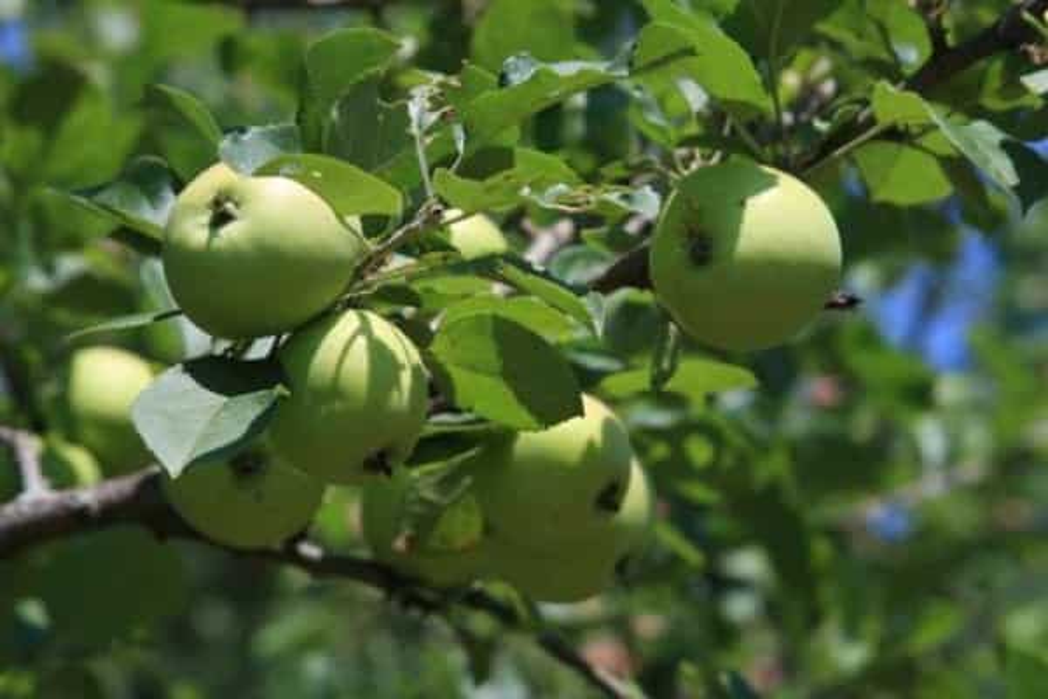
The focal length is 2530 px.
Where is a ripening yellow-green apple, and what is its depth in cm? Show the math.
Pixel: (255, 254)
Endpoints: (165, 247), (360, 259)
Apparent size = sqrt((360 - 165)^2 + (259 - 247)^2) = 195 px
Real size ≈ 6.3 cm
Depth = focal length * real size / apparent size = 2530 * 6.3 / 195 = 81.7 cm
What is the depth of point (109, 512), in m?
1.019
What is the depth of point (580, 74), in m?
0.841
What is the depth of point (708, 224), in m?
0.838
